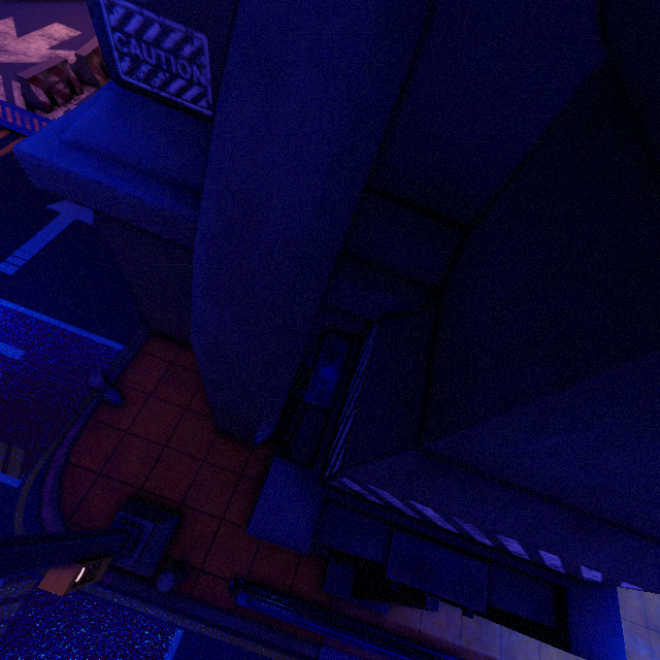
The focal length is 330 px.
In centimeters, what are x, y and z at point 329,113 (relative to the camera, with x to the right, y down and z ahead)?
(0, -139, 212)

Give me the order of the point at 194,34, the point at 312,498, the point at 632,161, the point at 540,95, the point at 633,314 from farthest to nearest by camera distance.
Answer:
1. the point at 312,498
2. the point at 194,34
3. the point at 540,95
4. the point at 632,161
5. the point at 633,314

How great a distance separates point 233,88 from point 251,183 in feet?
1.94

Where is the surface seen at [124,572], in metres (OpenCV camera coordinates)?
(-2.99, 3.53, 4.80)

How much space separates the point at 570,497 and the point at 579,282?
66.4 inches

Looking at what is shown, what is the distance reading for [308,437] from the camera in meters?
3.82

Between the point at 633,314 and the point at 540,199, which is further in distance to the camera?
the point at 540,199

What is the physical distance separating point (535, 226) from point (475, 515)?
2.22 meters

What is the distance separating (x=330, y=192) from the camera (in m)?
2.32

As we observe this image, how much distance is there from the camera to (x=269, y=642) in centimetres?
492

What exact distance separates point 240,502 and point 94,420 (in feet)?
9.46

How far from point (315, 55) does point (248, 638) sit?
6976mm

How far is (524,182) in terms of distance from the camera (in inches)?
94.3

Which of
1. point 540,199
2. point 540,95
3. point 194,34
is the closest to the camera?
point 540,199

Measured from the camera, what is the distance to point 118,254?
4.65 m

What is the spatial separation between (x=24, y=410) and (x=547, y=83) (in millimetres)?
8120

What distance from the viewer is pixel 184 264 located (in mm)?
4367

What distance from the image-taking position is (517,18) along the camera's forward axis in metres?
1.99

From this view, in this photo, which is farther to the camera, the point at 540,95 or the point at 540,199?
the point at 540,95

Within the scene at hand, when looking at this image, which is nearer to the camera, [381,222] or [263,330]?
[263,330]

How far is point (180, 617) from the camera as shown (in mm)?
4840

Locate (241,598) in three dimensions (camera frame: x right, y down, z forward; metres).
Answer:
(-1.07, 3.25, 3.99)

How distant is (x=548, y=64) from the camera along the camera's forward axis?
2109 millimetres
